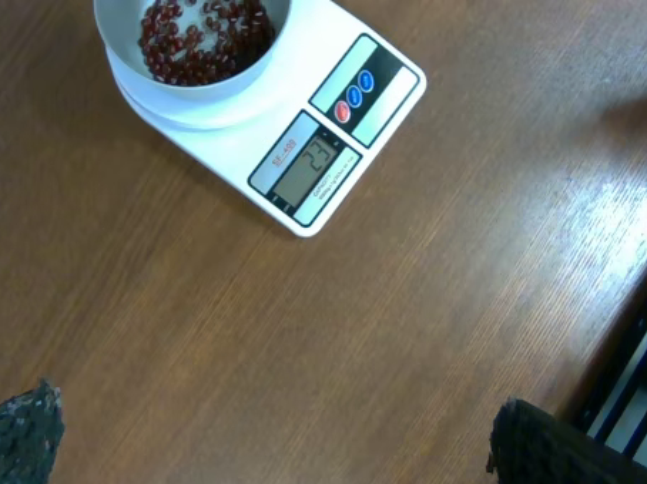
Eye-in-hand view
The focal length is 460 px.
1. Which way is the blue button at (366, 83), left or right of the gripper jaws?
right
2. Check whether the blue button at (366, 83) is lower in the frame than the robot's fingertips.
no
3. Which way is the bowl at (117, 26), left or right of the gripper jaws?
left
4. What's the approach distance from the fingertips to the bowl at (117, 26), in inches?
10
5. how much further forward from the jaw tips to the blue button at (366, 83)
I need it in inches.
11
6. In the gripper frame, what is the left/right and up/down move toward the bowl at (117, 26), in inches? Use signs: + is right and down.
-4, -3
